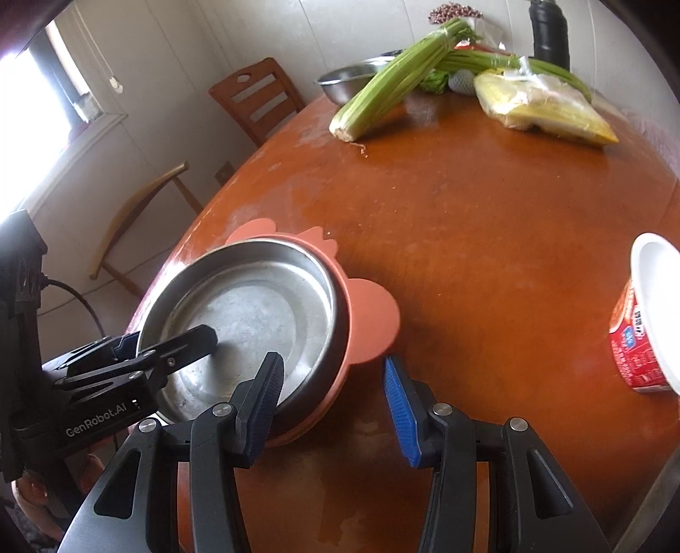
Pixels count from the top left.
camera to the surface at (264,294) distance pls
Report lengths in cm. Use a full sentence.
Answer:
From where the picture was taken, the surface at (264,294) is about 16.7 cm away.
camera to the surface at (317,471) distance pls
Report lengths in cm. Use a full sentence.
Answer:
From where the picture was taken, the surface at (317,471) is about 12.1 cm away.
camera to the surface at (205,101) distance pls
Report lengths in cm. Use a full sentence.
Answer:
From where the picture was taken, the surface at (205,101) is about 83.0 cm away.
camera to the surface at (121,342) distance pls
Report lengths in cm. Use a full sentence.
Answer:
From where the picture was taken, the surface at (121,342) is about 14.1 cm away.
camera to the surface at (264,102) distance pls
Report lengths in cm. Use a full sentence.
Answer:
From where the picture was taken, the surface at (264,102) is about 84.8 cm away.
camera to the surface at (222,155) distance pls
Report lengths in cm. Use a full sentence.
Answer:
From where the picture was taken, the surface at (222,155) is about 101.9 cm away.
